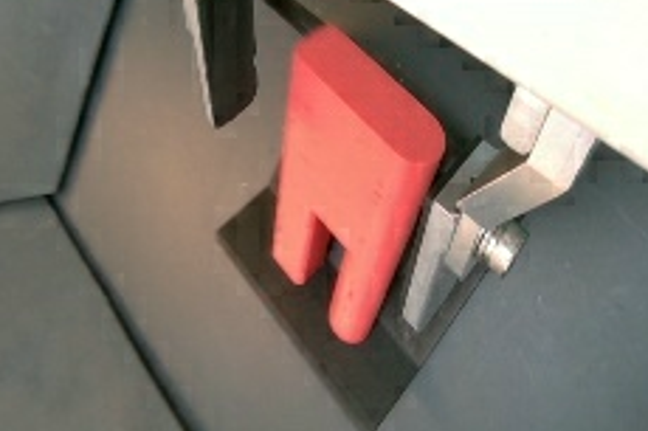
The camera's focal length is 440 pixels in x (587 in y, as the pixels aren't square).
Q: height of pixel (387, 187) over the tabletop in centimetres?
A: approx. 7.8 centimeters
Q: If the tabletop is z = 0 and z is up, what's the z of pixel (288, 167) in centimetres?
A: approx. 5.9 centimeters
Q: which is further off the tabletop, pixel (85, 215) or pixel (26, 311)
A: pixel (26, 311)
